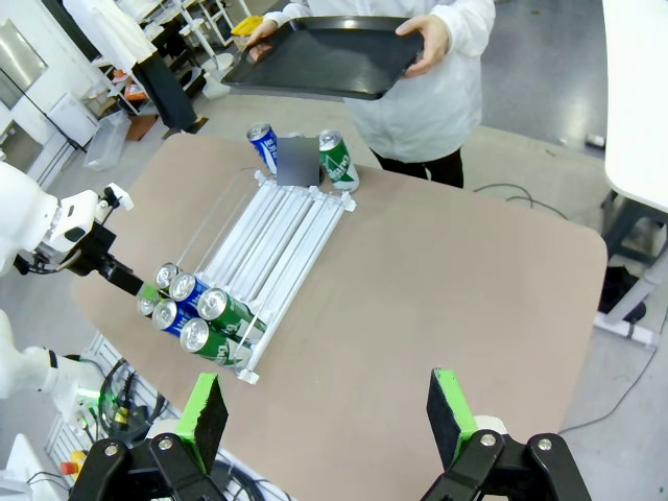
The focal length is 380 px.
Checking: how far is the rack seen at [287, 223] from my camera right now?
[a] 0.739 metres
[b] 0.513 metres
[a]
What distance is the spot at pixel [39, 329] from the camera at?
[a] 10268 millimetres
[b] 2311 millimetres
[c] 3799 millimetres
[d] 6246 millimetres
[b]
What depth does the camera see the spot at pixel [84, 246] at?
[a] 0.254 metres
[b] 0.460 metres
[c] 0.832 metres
[b]
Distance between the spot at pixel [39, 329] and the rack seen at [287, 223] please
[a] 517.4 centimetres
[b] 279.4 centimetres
[b]
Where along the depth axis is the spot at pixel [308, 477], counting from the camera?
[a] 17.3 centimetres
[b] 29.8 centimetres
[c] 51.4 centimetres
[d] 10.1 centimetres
[c]
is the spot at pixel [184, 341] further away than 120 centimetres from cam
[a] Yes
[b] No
[b]
